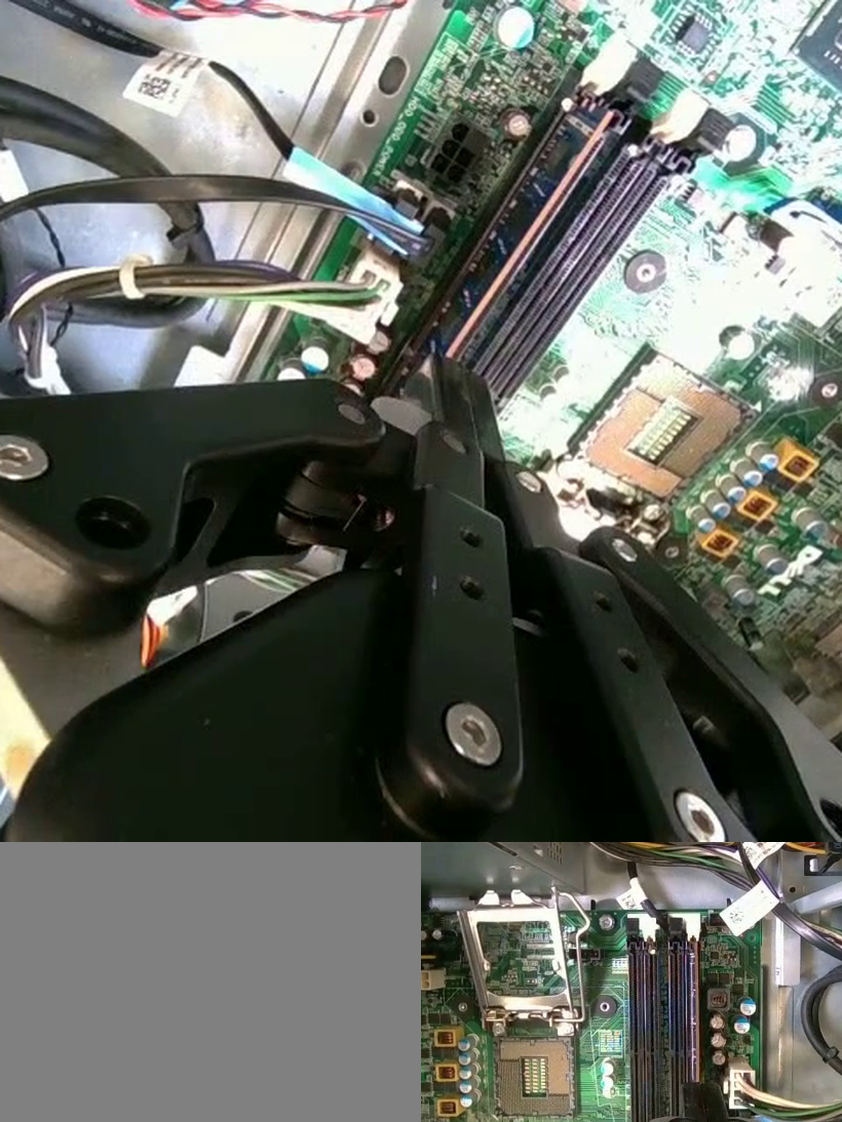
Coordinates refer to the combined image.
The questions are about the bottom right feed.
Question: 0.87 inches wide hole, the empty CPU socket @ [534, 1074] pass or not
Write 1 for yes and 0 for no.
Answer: 0

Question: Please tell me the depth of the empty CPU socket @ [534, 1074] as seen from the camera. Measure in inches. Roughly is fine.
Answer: 8

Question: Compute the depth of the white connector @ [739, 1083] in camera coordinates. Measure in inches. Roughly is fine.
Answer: 7

